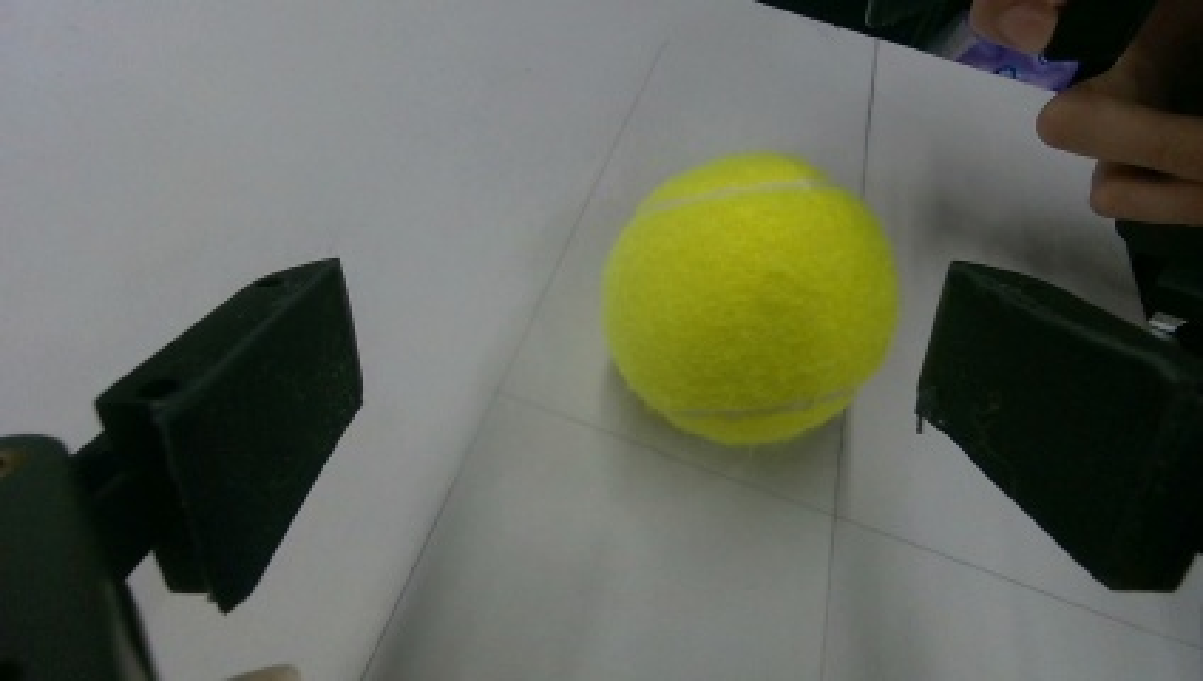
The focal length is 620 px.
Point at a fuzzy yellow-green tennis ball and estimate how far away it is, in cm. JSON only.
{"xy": [750, 270], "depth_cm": 11.6}
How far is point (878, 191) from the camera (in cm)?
23.5
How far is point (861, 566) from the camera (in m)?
0.150
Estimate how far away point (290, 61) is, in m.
0.221
